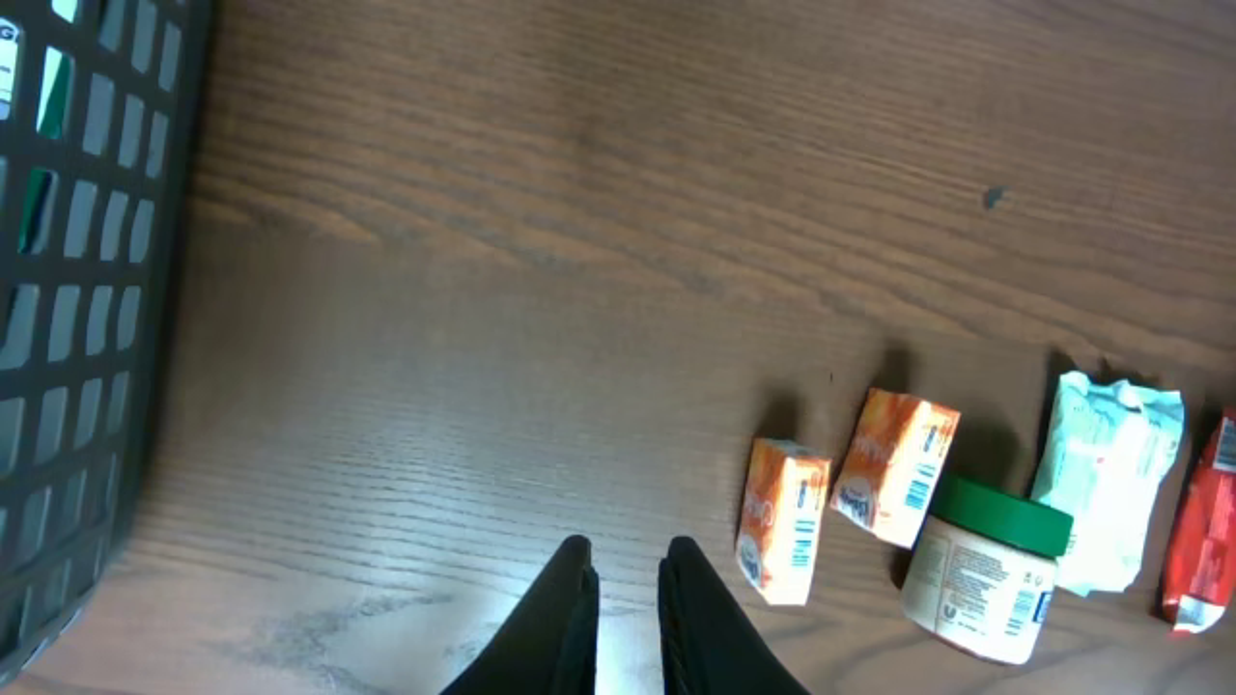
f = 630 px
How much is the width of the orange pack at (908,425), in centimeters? About 4.8 centimeters across.
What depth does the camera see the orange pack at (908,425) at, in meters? Maybe 0.317 meters.
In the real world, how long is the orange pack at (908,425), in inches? Around 2.8 inches, longest side.
